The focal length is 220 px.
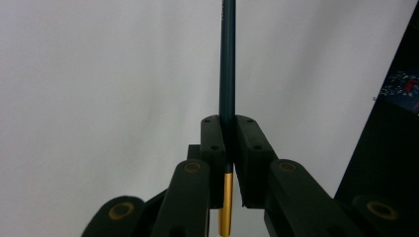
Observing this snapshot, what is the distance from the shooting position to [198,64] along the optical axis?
15.9 centimetres

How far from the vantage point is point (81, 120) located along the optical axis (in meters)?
0.147

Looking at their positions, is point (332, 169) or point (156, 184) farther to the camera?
point (332, 169)

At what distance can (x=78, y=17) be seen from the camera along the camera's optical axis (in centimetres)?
14.6

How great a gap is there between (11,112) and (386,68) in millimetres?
288

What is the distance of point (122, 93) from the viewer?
0.151 m

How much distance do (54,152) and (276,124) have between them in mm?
161

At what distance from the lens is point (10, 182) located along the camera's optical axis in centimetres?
14.0

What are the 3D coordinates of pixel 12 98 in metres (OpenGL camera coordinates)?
(-0.130, 0.014, -0.140)

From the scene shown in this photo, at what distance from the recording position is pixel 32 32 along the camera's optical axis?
141 millimetres

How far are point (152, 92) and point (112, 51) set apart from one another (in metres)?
0.039

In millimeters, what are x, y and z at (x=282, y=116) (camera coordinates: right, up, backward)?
(57, 2, -169)

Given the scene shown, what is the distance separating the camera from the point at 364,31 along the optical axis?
17.9 cm

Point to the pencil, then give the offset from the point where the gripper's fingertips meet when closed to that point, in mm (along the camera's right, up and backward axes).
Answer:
(227, 74), offset (-2, 25, 27)

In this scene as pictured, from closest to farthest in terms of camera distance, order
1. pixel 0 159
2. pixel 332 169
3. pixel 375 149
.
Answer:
1. pixel 0 159
2. pixel 332 169
3. pixel 375 149

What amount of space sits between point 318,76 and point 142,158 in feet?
0.499

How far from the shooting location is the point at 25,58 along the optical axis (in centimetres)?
14.1

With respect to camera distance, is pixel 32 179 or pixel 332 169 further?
pixel 332 169
